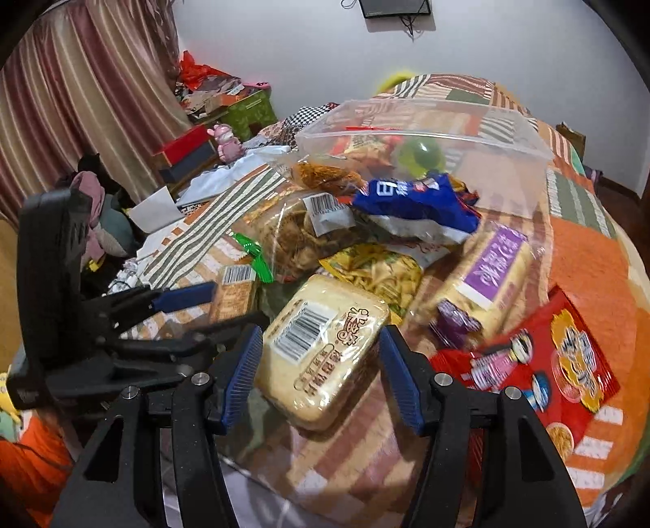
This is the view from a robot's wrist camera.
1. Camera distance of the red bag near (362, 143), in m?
Estimated at 0.214 meters.
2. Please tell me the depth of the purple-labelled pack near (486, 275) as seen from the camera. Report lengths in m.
Approximately 0.122 meters.
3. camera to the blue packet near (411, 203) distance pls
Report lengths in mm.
I'd estimate 136 millimeters.
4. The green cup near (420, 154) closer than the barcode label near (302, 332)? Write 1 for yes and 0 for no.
0
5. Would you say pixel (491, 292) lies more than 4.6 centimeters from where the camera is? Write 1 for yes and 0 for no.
1
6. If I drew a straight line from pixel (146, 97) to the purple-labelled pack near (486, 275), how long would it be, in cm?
~205.5 centimeters
